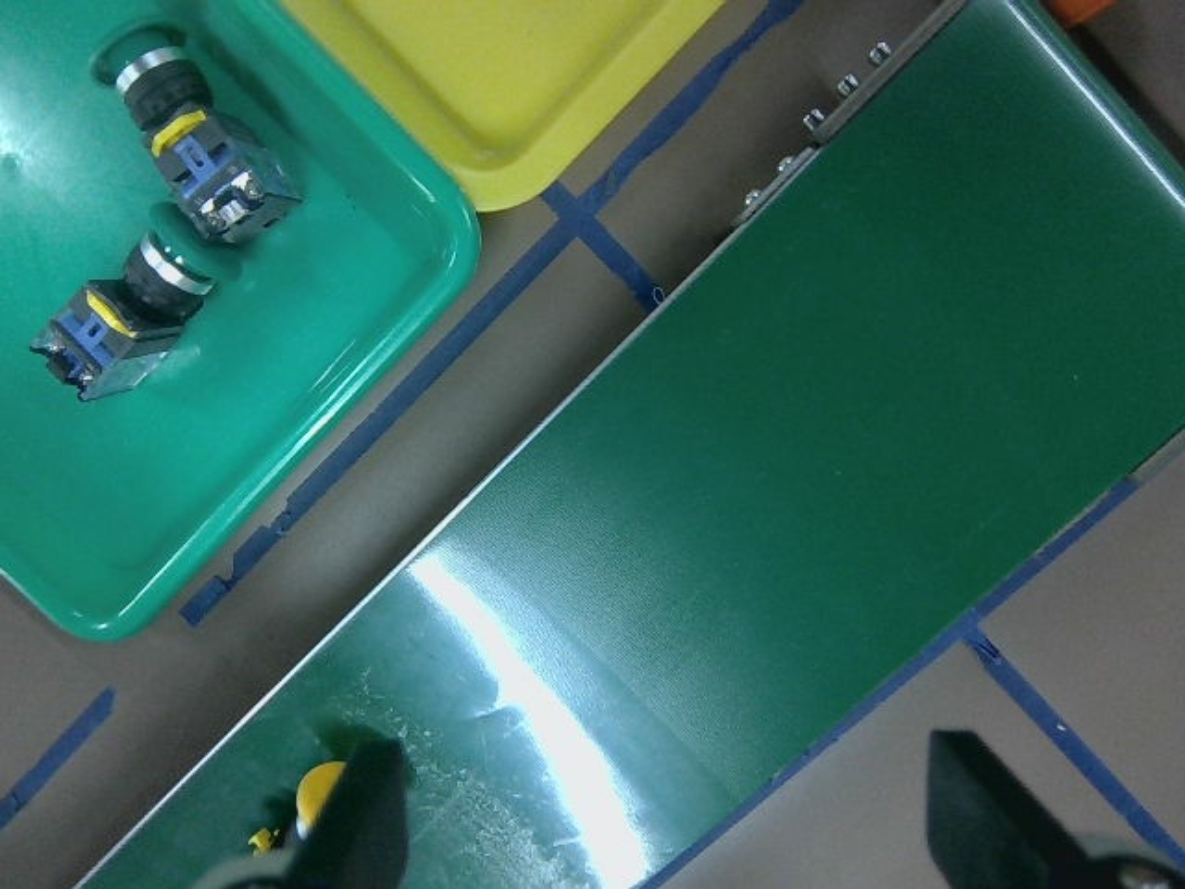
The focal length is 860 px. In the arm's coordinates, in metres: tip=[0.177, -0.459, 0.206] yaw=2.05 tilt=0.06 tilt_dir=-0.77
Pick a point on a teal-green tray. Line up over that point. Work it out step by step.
Teal-green tray: pixel (124, 486)
Spot straight below the gripper: (652, 558)
Offset right in the picture ≈ -0.227 m
Offset up in the picture ≈ 0.018 m
Picture right, in the arm's axes = (cos(yaw), sin(yaw)) = (cos(2.05), sin(2.05)) = (-0.461, 0.887)
Picture up, in the arm's axes = (-sin(yaw), cos(yaw)) = (-0.887, -0.461)
Move = offset right * picture right + offset up * picture up = -0.227 * (-0.461, 0.887) + 0.018 * (-0.887, -0.461) = (0.089, -0.210) m
New position = tip + move = (0.177, -0.459) + (0.089, -0.210) = (0.266, -0.669) m
Distance to move = sqrt(0.089^2 + (-0.210)^2) = 0.228 m
Lined up already (within 0.02 m)? 0.228 >= 0.02, so no
